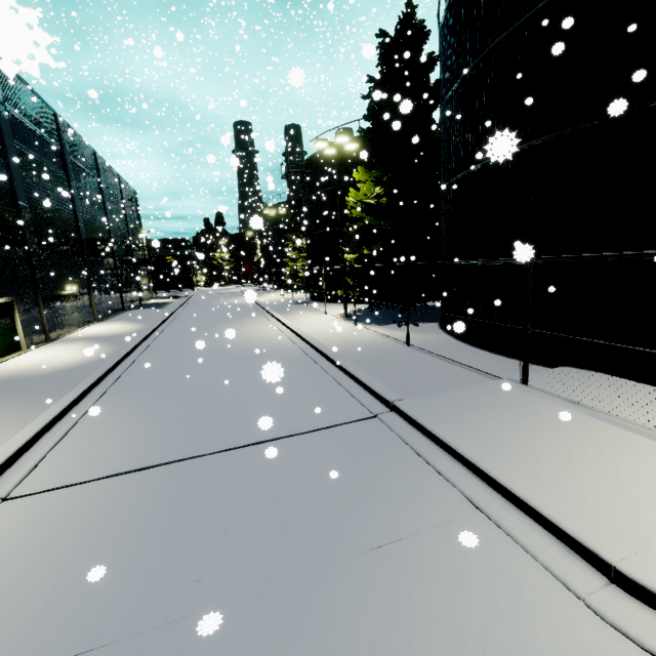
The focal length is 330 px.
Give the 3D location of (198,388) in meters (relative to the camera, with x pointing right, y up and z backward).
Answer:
(-3.83, -1.80, -9.69)

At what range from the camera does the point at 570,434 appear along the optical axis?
18.1ft

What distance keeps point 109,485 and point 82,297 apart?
962 inches

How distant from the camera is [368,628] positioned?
3020 mm

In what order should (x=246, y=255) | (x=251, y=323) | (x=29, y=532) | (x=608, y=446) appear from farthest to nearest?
(x=246, y=255)
(x=251, y=323)
(x=608, y=446)
(x=29, y=532)

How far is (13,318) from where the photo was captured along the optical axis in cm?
1617

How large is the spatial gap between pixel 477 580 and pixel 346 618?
1399mm

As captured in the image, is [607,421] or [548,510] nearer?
[548,510]

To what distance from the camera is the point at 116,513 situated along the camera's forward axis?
4.75 metres

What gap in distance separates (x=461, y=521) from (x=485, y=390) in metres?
4.00

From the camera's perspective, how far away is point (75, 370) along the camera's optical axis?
1336cm

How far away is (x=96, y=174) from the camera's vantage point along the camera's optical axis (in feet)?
101

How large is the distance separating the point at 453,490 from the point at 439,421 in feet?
5.14

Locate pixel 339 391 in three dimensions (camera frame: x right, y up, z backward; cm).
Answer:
(32, -169, -877)

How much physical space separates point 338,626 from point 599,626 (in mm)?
2316

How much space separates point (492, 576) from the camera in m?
3.43

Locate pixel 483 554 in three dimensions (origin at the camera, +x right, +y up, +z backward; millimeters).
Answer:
(1750, -2548, -3697)

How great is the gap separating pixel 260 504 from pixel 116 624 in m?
1.90

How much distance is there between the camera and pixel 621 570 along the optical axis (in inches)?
124

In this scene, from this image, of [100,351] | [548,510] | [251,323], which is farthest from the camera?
[251,323]

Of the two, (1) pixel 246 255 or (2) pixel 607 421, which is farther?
(1) pixel 246 255

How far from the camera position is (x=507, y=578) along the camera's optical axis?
11.1 feet

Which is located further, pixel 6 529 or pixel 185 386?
pixel 185 386
